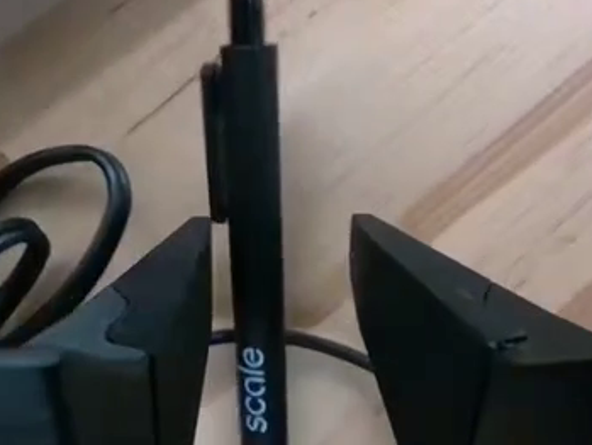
Along its own axes, the gripper should go toward the black pen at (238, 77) by 1.0 cm to the left and 3.4 cm up.
The black pen sits 9.6 cm from the camera.
